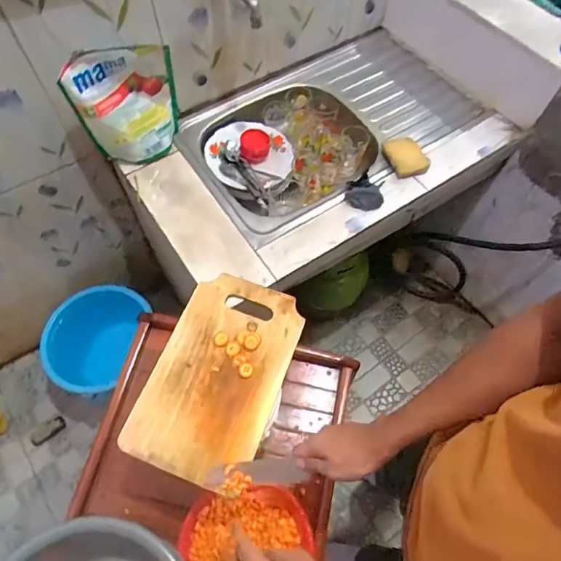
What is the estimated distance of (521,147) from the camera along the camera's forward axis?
1.080 metres

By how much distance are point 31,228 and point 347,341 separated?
100.7 cm

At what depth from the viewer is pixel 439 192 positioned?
1.026m

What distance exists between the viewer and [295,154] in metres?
1.088

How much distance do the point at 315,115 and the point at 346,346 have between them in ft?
2.527

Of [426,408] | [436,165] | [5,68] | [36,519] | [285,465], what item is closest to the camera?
[426,408]

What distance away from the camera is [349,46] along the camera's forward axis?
1.201 metres

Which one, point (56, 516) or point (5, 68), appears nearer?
point (5, 68)

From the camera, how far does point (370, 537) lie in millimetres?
1231

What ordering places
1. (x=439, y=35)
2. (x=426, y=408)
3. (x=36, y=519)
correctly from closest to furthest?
(x=426, y=408)
(x=439, y=35)
(x=36, y=519)

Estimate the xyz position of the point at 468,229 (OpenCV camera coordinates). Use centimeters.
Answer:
(53.5, -14.6, 125.2)

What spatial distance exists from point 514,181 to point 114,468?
1.124m

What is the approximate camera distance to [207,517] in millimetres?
691

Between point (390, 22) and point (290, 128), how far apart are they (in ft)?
1.395

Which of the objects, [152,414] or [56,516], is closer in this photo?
[152,414]

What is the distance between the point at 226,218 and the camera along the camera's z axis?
90.1 cm

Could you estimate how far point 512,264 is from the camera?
4.336ft

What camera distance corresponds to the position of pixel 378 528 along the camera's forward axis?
123.9cm

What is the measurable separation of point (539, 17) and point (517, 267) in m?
0.661

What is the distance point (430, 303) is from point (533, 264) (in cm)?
37.6

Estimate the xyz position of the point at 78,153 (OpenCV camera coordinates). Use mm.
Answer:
(-440, -277, 960)

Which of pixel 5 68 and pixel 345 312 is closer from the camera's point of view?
pixel 5 68

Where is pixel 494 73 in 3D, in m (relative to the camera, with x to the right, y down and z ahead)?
(0.583, -0.563, 1.197)
